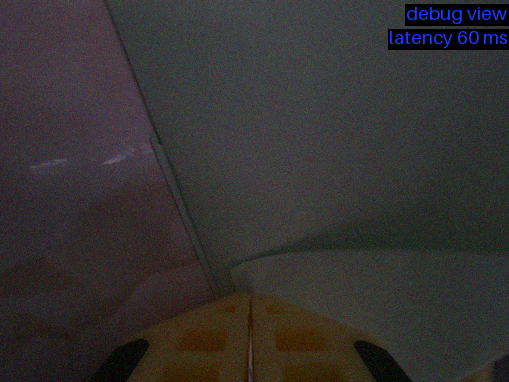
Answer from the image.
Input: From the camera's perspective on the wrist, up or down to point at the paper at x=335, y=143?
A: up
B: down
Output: A: up
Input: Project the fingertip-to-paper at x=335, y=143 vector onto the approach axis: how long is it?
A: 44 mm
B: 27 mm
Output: B: 27 mm
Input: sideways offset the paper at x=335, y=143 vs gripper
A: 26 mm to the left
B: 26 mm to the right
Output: B: 26 mm to the right
